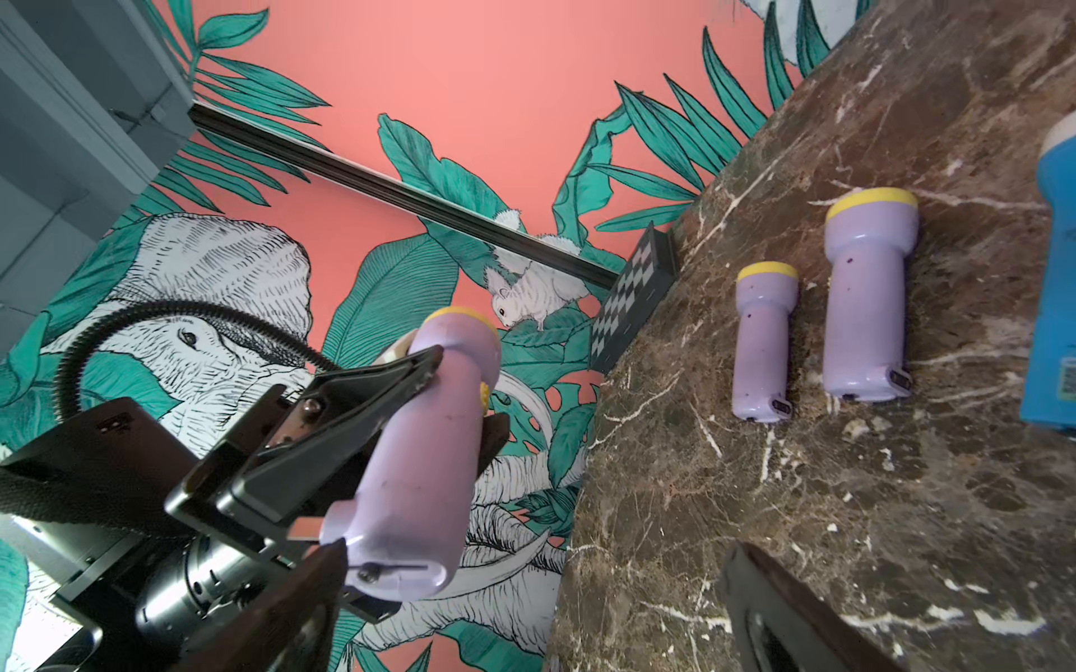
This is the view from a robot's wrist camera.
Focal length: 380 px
What length does the lilac flashlight at (x=872, y=222) have (millimetres)? Roughly is fine. Tell me briefly.
close to 123 mm

Guess how far the lilac flashlight at (x=872, y=222) is from the lens. Use millimetres. Roughly is fine. Tell me briefly.
Somewhere near 232 mm.

